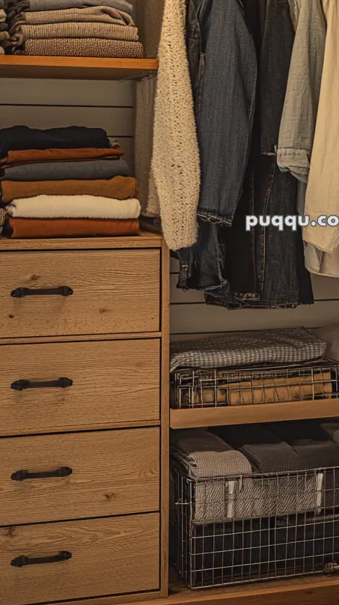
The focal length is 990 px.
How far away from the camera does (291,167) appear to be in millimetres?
2780

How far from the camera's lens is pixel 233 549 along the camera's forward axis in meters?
2.99

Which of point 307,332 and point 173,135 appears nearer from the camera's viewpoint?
point 173,135

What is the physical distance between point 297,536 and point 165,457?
514 millimetres

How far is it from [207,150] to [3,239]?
62 cm

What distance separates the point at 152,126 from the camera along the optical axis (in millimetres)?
2973

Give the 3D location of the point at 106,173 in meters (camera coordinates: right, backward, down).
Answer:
(-0.18, -2.80, -0.37)

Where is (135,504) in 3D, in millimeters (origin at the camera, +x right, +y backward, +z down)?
(-94, -2833, 559)

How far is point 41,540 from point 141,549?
0.29m

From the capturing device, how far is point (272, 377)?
3.04 metres

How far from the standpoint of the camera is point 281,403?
3016 mm

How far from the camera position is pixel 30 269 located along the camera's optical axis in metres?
2.66

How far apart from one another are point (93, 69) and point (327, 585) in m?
1.66

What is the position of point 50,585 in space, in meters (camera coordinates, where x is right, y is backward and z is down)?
(-0.32, -2.79, 0.77)

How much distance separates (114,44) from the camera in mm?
2741

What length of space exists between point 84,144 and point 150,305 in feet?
1.65

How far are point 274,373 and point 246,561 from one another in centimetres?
56

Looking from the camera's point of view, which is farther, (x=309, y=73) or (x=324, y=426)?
(x=324, y=426)

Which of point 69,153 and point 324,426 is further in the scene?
point 324,426

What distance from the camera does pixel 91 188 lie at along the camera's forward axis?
2763 millimetres

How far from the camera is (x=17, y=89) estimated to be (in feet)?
10.1
